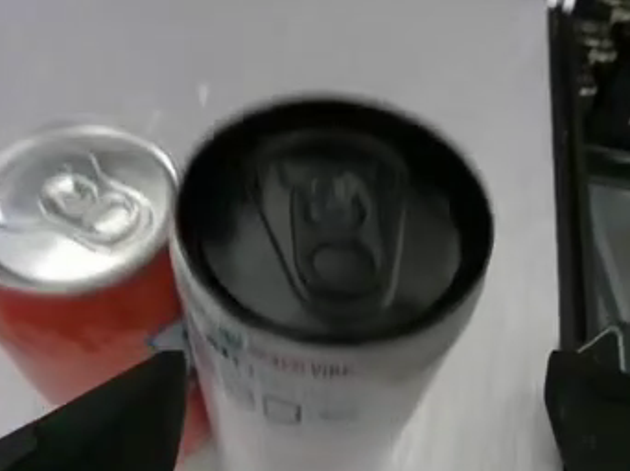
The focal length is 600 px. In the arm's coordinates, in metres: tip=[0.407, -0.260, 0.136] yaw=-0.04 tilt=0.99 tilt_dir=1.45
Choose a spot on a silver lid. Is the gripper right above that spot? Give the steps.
Silver lid: pixel (63, 208)
Going straight down, the gripper lands at: (362, 374)
Error right in the picture: about -0.067 m
Error up in the picture: about 0.046 m
Picture right, in the arm's axes = (cos(yaw), sin(yaw)) = (cos(-0.04), sin(-0.04)) = (0.999, -0.040)
Picture up, in the arm's axes = (-sin(yaw), cos(yaw)) = (0.040, 0.999)
Move = error right * picture right + error up * picture up = -0.067 * (0.999, -0.040) + 0.046 * (0.040, 0.999) = (-0.065, 0.049) m
Target = tip + move = (0.407, -0.260) + (-0.065, 0.049) = (0.342, -0.211) m
Distance to move = sqrt((-0.065)^2 + 0.049^2) = 0.081 m
Lined up (within 0.02 m)? 0.081 >= 0.02, so no
